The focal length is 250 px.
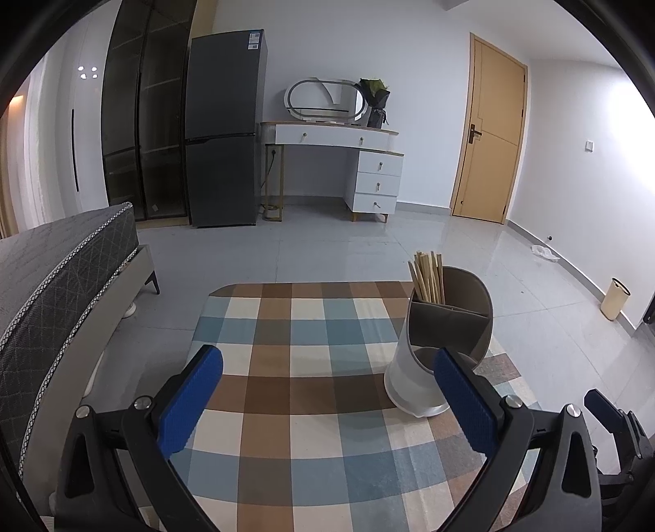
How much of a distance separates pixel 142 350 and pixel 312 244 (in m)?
1.099

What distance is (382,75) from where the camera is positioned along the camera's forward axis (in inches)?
62.26

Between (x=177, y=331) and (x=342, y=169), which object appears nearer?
(x=177, y=331)

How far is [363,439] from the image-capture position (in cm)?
27.3

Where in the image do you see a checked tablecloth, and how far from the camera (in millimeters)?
(311, 368), 368 millimeters

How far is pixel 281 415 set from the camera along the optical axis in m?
0.295

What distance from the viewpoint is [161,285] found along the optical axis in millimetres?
1049

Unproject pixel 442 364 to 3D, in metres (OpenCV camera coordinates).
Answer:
(0.049, 0.036, 0.094)

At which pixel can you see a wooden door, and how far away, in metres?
[489, 135], 1.934 metres

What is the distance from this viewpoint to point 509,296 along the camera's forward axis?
1.194m

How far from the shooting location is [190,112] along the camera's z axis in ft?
3.807

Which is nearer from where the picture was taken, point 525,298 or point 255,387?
point 255,387

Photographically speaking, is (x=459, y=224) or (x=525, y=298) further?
(x=459, y=224)

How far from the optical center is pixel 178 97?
1.135 metres

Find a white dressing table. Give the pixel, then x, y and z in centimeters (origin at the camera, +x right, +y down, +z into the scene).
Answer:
[378,164], at (36.2, -80.5, 162.1)

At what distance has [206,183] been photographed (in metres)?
1.457

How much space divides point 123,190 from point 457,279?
2.192 meters

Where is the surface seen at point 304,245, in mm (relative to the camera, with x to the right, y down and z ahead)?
(-131, -200, 1496)

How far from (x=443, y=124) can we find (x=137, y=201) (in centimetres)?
274.1

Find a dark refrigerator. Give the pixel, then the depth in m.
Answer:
(223,127), 1.273 m

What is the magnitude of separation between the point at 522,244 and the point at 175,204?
10.546 feet
